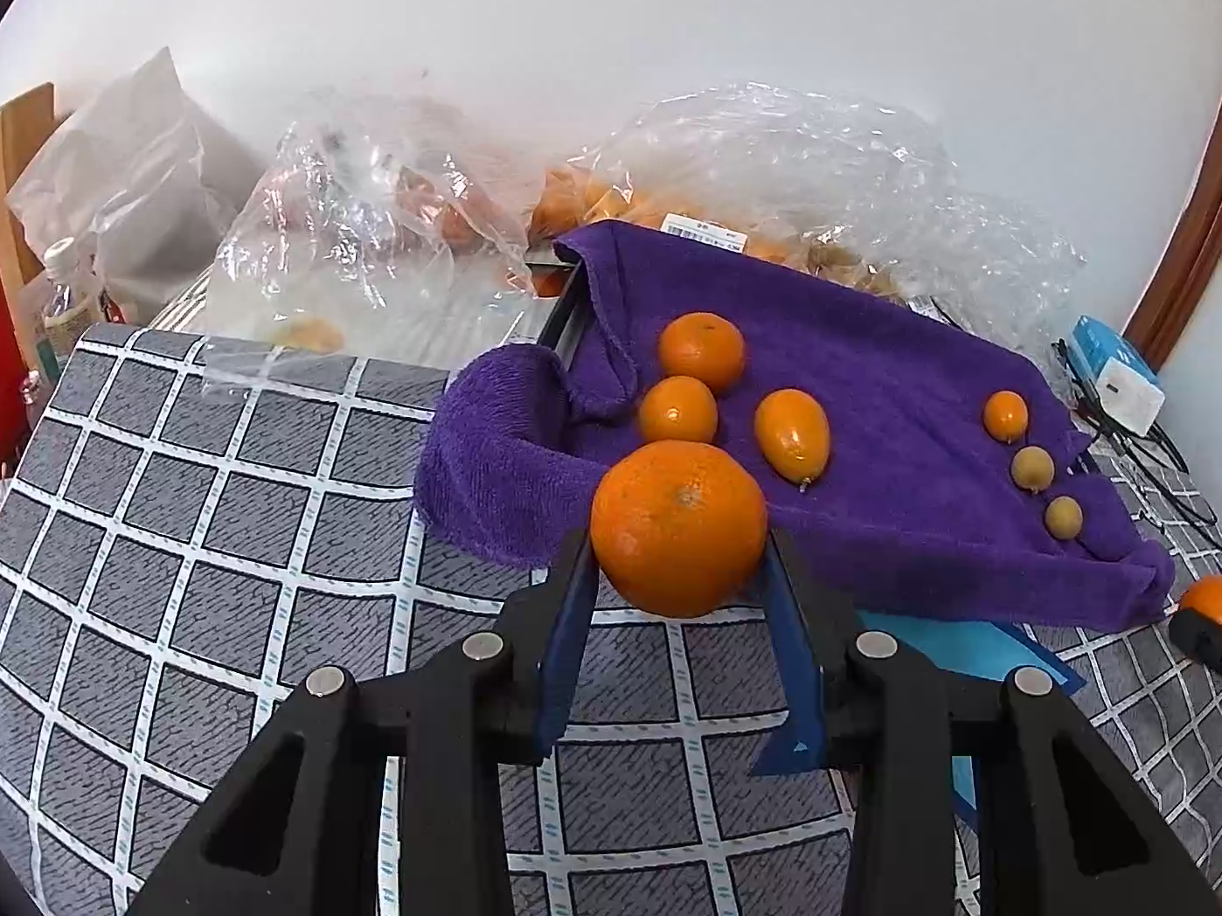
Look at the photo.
**Is the purple towel seen at <892, 484> most distant from the left or right edge of the photo?**
Left

**First claim: the larger orange seen at <678, 519> is nearer the camera than the small orange seen at <678, 405>. Second claim: the small orange seen at <678, 405> is nearer the camera than the larger orange seen at <678, 519>. Which is false, the first claim or the second claim?**
The second claim

